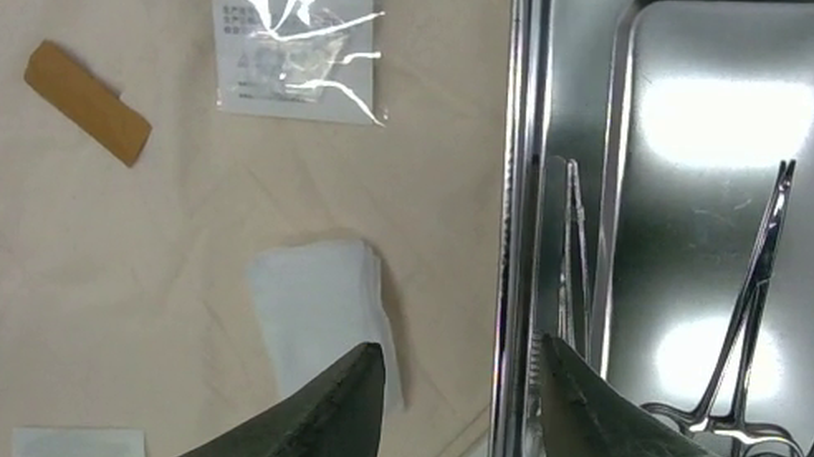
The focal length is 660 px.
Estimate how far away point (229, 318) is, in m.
0.27
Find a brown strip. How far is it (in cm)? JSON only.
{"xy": [55, 75], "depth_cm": 26.7}
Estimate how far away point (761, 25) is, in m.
0.22
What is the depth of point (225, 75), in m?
0.25
